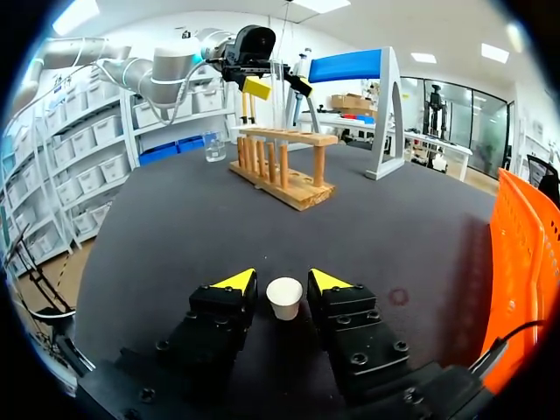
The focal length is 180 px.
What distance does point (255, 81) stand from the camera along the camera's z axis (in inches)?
8.12

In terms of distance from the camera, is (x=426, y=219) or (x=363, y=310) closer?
(x=363, y=310)

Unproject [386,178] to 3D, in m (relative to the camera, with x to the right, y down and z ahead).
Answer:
(0.192, -0.048, 0.306)

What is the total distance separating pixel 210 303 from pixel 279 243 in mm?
112

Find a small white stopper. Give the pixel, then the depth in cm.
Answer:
[284,297], 9.5 cm

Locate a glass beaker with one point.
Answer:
[213,146]

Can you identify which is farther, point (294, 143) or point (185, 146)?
point (185, 146)

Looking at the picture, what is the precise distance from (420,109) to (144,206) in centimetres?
620.2

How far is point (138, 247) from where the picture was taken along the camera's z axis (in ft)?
0.552

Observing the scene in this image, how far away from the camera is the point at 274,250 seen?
0.167 meters

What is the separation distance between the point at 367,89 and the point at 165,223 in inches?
191.58

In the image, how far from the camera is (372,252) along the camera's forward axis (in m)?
0.151

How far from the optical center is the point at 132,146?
4.162ft

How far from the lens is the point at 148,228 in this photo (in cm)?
20.2

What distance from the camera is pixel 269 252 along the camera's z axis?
16.5 centimetres

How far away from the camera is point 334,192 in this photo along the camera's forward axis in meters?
0.260

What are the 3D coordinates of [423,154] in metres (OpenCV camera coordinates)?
(2.463, -0.889, 2.495)

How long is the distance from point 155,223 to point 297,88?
31.5 centimetres

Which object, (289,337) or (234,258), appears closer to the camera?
(289,337)
